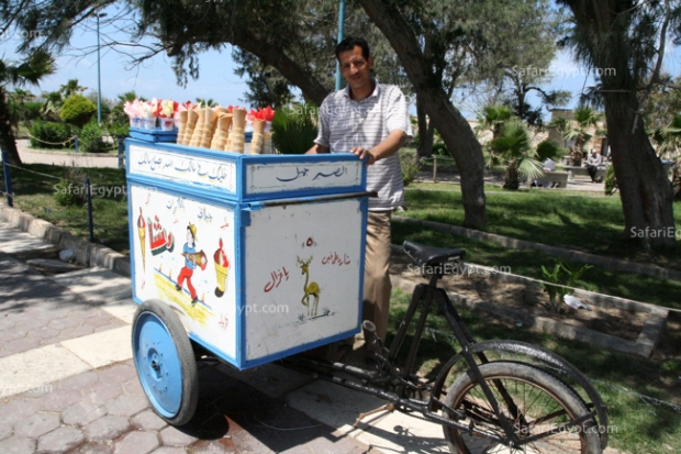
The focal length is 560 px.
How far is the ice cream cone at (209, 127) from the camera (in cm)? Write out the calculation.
Edges: (211, 108), (206, 148)
Actual size ≈ 21.0 cm
Apparent size = √((211 - 206)² + (148 - 108)²) = 40 px
Depth = focal length × actual size / apparent size = 560 × 21.0 / 40 = 294.0 cm
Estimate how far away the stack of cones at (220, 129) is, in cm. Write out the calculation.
Edges: (226, 109), (217, 150)
Actual size ≈ 21.6 cm
Apparent size = √((226 - 217)² + (150 - 109)²) = 42 px
Depth = focal length × actual size / apparent size = 560 × 21.6 / 42 = 288.0 cm
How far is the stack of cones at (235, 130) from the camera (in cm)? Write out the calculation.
Edges: (240, 108), (234, 152)
Actual size ≈ 22.4 cm
Apparent size = √((240 - 234)² + (152 - 108)²) = 44 px
Depth = focal length × actual size / apparent size = 560 × 22.4 / 44 = 285.1 cm
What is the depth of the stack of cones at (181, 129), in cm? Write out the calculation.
Edges: (183, 109), (181, 144)
Actual size ≈ 19.5 cm
Apparent size = √((183 - 181)² + (144 - 109)²) = 35 px
Depth = focal length × actual size / apparent size = 560 × 19.5 / 35 = 312.0 cm
